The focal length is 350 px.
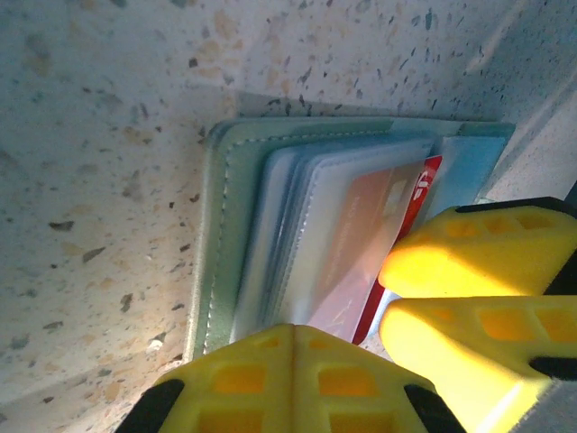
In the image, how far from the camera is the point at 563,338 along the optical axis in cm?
7.9

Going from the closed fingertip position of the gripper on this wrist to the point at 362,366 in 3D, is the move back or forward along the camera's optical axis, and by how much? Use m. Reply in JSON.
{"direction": "back", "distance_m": 0.024}

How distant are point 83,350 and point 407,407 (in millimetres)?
59

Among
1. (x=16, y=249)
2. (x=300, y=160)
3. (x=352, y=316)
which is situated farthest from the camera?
(x=352, y=316)

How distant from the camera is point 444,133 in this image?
4.59 inches

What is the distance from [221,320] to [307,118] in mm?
50

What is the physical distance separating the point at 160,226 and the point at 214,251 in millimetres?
12

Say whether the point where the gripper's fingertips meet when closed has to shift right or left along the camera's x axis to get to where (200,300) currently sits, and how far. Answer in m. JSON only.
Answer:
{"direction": "left", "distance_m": 0.021}

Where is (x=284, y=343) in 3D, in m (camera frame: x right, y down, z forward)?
(-0.001, 0.028, 0.078)

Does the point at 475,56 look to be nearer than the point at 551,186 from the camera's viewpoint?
Yes

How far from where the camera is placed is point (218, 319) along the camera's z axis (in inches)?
3.22

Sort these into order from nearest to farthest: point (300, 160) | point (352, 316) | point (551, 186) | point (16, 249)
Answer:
point (16, 249) < point (300, 160) < point (352, 316) < point (551, 186)

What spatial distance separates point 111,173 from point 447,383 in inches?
3.57

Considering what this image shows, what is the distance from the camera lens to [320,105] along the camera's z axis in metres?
0.078

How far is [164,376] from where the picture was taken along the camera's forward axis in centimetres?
6.5

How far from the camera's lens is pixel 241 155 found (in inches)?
2.61

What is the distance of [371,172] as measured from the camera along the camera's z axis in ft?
0.294

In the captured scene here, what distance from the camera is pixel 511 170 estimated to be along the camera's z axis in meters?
0.224

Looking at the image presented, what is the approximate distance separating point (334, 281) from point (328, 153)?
4.3 centimetres

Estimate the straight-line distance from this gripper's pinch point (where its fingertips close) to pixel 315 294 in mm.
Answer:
15

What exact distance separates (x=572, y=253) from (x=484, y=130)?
58 millimetres

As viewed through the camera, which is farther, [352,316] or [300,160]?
[352,316]

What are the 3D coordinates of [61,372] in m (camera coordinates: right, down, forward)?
(-0.043, 0.029, 0.066)

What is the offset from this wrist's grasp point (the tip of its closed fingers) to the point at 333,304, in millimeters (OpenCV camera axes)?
(13, -6, 17)

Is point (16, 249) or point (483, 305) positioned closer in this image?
point (16, 249)

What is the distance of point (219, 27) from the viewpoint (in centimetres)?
5.4

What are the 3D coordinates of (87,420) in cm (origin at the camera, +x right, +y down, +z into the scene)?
(-4.4, 4.5, 7.6)
